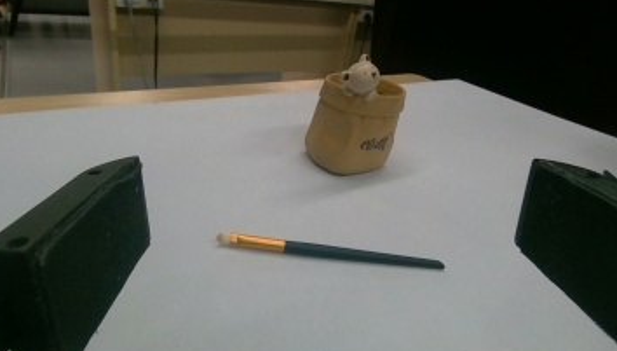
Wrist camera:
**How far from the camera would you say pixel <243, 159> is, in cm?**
around 34.5 cm

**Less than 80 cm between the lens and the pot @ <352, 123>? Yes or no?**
yes

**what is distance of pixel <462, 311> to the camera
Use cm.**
around 23.0 cm

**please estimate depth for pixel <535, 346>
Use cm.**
around 21.7 cm

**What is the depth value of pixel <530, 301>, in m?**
around 0.248 m

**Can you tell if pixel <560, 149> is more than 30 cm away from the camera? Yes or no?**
yes

